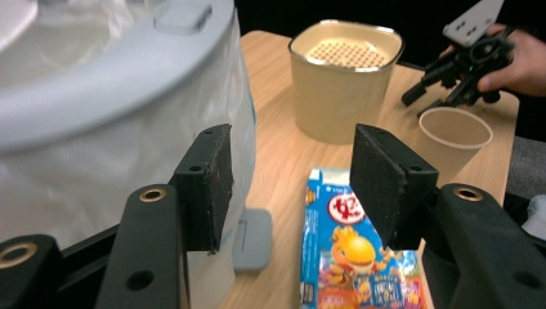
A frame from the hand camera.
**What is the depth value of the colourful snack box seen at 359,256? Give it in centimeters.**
27.4cm

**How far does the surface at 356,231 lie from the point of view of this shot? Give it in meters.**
0.296m

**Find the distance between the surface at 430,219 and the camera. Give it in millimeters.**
75mm

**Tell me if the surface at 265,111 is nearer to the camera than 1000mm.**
yes

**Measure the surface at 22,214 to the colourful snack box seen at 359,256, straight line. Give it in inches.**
10.2in

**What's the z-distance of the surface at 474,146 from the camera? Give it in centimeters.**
30.0cm

